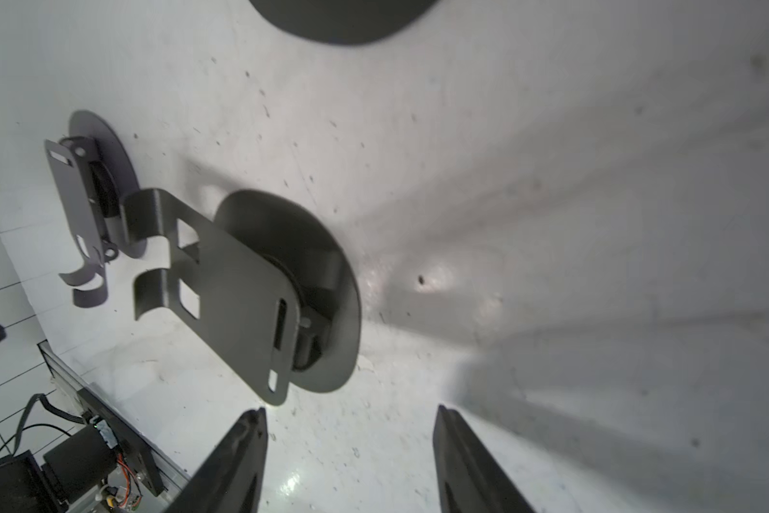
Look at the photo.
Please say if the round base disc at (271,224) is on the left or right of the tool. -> Left
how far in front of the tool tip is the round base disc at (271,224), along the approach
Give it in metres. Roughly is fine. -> 0.05 metres
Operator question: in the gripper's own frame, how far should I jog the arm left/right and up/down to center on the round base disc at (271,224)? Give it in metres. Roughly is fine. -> 0.03 metres to the left, 0.04 metres up
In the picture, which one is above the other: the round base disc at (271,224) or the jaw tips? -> The round base disc at (271,224)
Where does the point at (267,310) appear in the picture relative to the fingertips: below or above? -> Above
